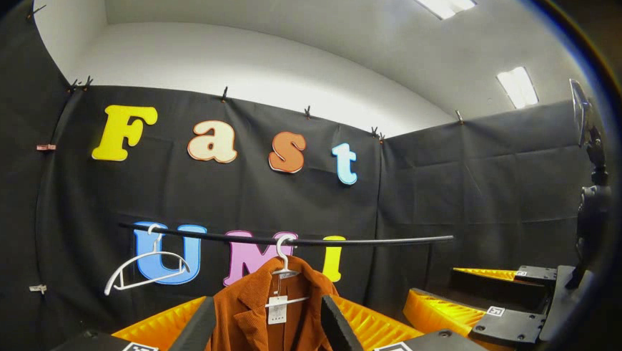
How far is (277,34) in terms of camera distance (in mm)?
1897

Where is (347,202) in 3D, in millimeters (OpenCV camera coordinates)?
(210, 170, 1293)

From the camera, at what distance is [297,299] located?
505 mm

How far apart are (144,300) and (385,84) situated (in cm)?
290.3

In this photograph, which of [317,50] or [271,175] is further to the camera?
[317,50]

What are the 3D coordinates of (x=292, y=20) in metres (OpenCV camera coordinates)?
(-0.076, -1.679, 1.707)

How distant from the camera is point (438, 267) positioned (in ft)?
3.092

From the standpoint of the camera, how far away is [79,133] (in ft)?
2.055

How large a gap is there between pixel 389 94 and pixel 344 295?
7.354 feet

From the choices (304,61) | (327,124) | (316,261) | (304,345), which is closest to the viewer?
(304,345)

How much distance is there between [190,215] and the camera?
0.851 meters

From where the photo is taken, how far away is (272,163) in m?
1.122

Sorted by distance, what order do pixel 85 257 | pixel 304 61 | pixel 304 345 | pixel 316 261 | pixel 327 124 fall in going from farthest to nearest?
pixel 304 61 > pixel 327 124 > pixel 316 261 > pixel 85 257 > pixel 304 345

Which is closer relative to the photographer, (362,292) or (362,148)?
(362,292)

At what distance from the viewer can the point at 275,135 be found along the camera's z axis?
1177mm

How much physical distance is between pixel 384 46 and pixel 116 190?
100.13 inches

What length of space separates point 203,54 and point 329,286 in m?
1.935

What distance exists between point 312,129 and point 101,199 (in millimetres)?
1167

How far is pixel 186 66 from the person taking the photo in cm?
136.7

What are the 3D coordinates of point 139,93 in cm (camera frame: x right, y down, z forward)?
(-82.4, -50.1, 84.4)

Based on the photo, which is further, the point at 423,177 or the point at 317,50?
the point at 317,50

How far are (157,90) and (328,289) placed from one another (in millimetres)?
1225

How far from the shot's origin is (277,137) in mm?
1177
